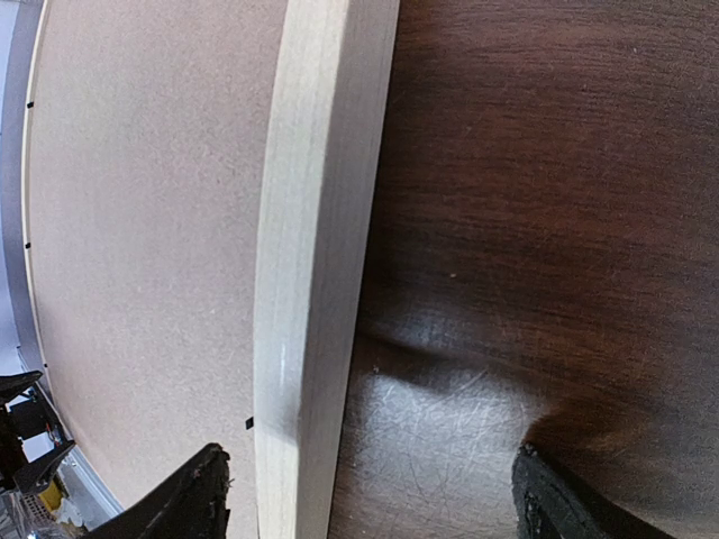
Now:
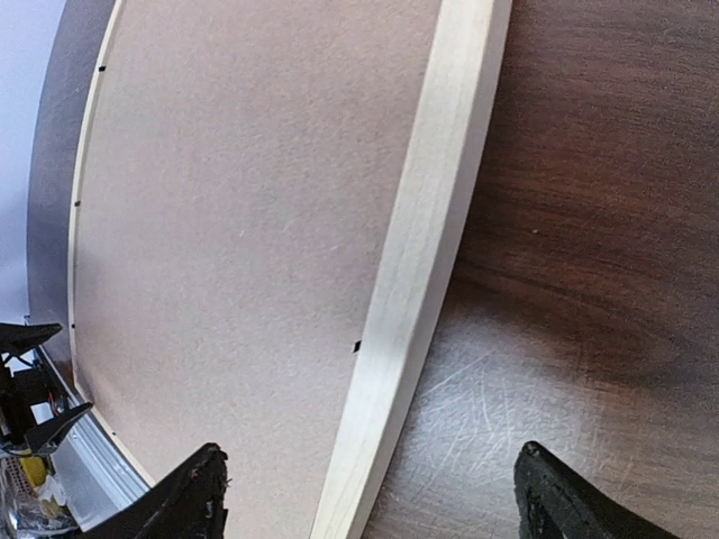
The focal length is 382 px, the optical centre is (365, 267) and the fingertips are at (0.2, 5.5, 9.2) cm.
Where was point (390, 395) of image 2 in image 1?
[293, 473]
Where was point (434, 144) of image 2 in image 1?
[288, 183]
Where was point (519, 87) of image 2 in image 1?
[420, 74]
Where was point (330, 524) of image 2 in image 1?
out of view
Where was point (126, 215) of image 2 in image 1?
[61, 260]
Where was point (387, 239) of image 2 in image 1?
[255, 307]
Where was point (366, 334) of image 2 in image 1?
[256, 411]
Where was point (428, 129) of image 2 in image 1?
[281, 163]
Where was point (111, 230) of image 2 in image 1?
[53, 276]
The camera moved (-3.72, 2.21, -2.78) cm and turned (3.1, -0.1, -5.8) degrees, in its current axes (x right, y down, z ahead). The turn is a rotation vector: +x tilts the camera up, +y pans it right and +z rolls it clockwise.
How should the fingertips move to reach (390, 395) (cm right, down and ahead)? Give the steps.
Same point in image 1: (293, 473)
Lens distortion: too large to triangulate
Estimated depth ~ 12.8 cm
Right of the camera ~ 0.9 cm
Down from the camera ~ 4.5 cm
Offset = (right, down, depth) - fingertips = (0.9, 4.5, 12.8) - (0.2, 5.5, 9.2) = (0.7, -1.0, 3.6) cm
Would closing now pinch that exact spot? no
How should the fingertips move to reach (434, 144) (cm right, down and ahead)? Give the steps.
Same point in image 1: (288, 183)
Lens distortion: small
Without the rotation = (288, 183) rotated by (-3.1, 0.1, 5.8) degrees = (297, 197)
Disparity in x = 297 - 434 = -137 px
Pixels from centre = 297 - 365 = -68 px
Depth = (focal length * move right - pixels from centre * move ahead) / disparity = (382 * (-3.72) - (-68) * (-2.78)) / (-137) = (-1421.04 - 189.04) / (-137) = -1610.08 / (-137) = 11.8 cm
Right of the camera ~ 2.2 cm
Down from the camera ~ -4.0 cm
Offset = (right, down, depth) - fingertips = (2.2, -4.0, 11.8) - (0.2, 5.5, 9.2) = (2.0, -9.5, 2.6) cm
Would closing now pinch that exact spot? no
